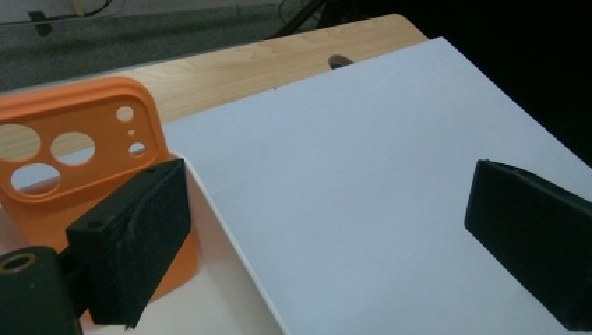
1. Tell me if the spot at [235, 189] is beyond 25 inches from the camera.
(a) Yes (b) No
b
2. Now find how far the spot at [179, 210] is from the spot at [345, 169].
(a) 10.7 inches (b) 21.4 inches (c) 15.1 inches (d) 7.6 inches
a
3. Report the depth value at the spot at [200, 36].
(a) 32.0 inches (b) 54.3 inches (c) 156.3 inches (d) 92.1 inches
b
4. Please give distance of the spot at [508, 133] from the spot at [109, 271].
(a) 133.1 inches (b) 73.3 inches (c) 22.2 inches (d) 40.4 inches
c
